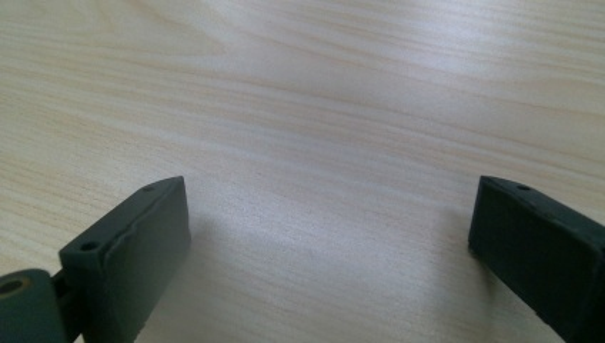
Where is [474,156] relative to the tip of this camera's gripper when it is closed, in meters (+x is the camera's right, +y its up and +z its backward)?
(0.056, 0.012, -0.003)

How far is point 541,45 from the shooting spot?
14.0 centimetres

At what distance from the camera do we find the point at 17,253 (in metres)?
0.098

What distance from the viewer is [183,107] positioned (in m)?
0.125

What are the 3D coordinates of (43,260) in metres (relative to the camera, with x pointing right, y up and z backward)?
(-0.082, -0.029, -0.098)

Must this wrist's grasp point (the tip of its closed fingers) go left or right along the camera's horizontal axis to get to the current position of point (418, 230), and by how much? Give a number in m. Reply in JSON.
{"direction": "right", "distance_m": 0.030}

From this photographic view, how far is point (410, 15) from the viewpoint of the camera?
149 mm

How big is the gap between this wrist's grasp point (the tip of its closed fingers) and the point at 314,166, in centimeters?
0.9

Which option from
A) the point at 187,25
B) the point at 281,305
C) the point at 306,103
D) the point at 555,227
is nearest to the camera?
the point at 555,227

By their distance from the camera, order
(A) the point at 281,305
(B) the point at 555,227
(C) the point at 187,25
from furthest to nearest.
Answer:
(C) the point at 187,25 > (A) the point at 281,305 > (B) the point at 555,227

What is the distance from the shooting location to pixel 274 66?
0.442 feet

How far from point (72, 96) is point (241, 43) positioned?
0.244 ft

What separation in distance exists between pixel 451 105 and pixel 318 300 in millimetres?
92

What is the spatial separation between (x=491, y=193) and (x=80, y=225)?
0.413 feet

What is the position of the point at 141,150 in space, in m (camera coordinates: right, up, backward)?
(-0.060, 0.008, -0.116)

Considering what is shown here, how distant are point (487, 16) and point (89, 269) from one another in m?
0.182

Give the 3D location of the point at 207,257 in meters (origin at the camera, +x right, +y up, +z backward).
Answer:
(-0.030, -0.028, -0.099)

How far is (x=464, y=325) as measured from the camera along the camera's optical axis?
9.1 cm

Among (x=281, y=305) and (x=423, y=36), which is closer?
(x=281, y=305)

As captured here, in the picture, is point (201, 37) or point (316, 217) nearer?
point (316, 217)

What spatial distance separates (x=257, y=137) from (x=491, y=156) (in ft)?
0.290

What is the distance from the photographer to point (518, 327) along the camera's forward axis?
0.090 metres

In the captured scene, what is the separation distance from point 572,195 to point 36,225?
18.5cm

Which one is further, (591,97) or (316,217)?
(591,97)

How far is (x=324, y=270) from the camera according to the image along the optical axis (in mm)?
98

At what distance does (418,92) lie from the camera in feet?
0.422

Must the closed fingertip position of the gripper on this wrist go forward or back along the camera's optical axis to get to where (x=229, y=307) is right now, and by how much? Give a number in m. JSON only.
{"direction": "back", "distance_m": 0.019}
